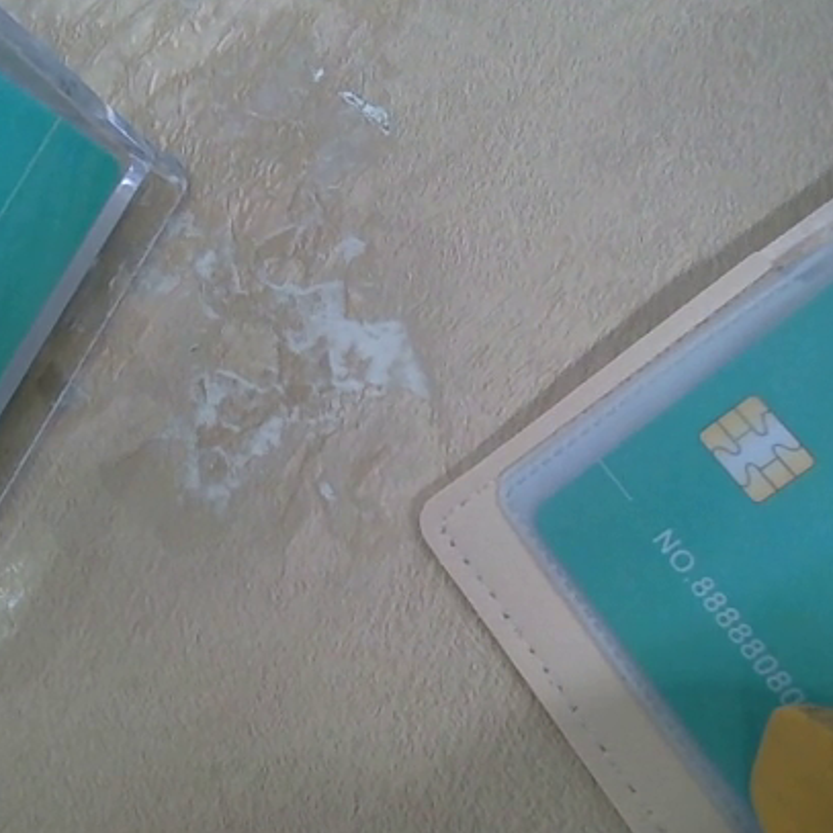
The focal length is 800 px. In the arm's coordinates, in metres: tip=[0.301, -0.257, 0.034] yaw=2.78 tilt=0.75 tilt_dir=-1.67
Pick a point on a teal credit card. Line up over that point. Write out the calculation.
Teal credit card: pixel (809, 529)
Spot straight below the gripper: (387, 739)
Gap right in the picture ≈ 0.055 m
Gap up in the picture ≈ 0.026 m
Picture right, in the arm's axes = (cos(yaw), sin(yaw)) = (cos(2.78), sin(2.78)) = (-0.935, 0.354)
Picture up, in the arm's axes = (-sin(yaw), cos(yaw)) = (-0.354, -0.935)
Move = gap right × picture right + gap up × picture up = 0.055 × (-0.935, 0.354) + 0.026 × (-0.354, -0.935) = (-0.061, -0.005) m
Goal = tip + move = (0.301, -0.257) + (-0.061, -0.005) = (0.240, -0.262) m
Distance to move = √((-0.061)² + (-0.005)²) = 0.061 m
Lined up to begin with (within 0.02 m)? 0.061 ≥ 0.02, so no
